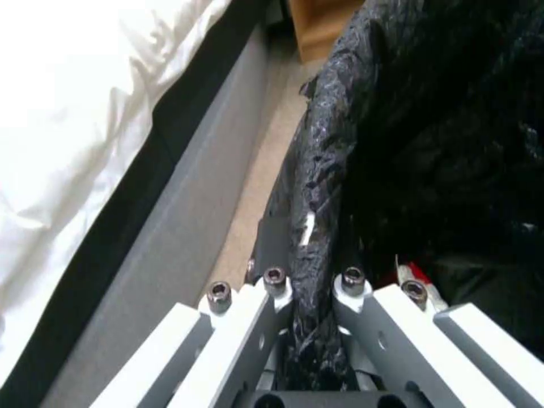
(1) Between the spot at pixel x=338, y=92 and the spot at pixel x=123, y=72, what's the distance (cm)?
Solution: Approx. 40.8 centimetres
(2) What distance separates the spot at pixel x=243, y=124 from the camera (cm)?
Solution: Approx. 82.6 centimetres
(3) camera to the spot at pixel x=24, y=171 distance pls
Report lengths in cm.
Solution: Approx. 30.1 centimetres
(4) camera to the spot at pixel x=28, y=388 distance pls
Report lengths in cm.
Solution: Approx. 34.5 centimetres
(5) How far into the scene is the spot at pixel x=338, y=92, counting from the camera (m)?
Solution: Approx. 0.104 metres
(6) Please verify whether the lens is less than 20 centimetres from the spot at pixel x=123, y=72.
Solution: No
